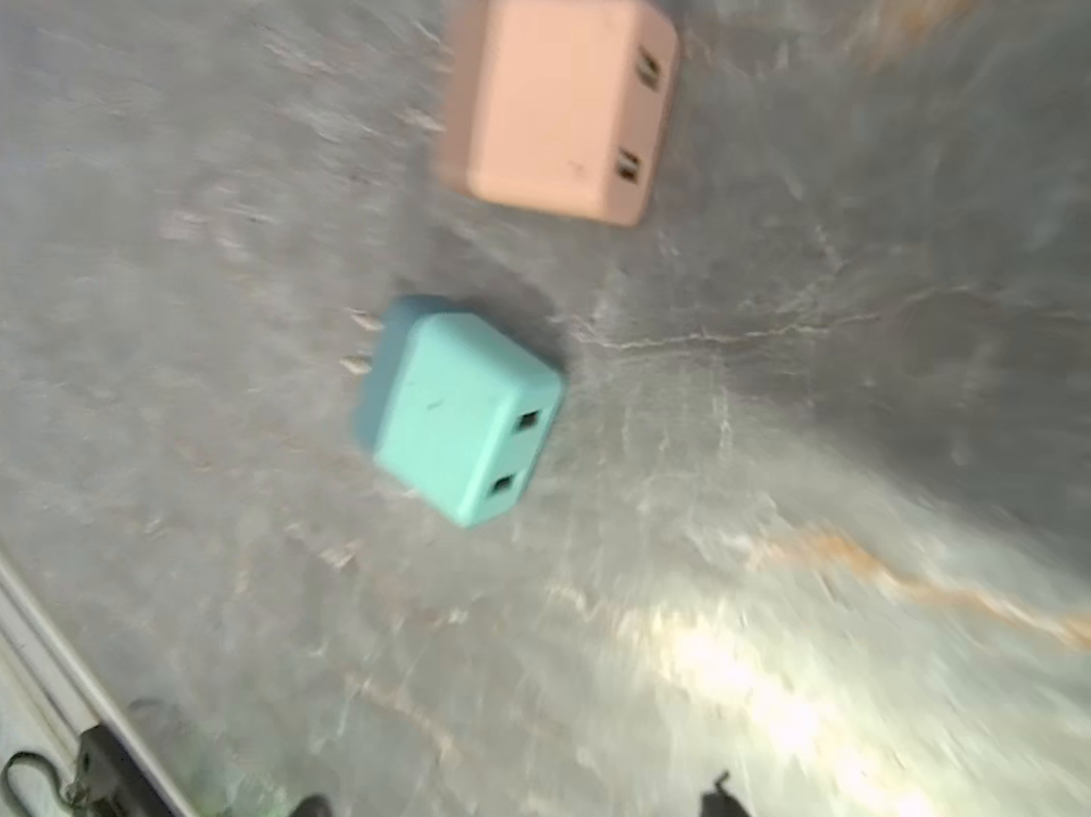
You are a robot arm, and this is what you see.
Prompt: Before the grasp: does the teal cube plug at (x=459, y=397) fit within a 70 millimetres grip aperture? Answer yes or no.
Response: yes

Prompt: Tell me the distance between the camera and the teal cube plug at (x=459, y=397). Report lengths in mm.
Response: 166

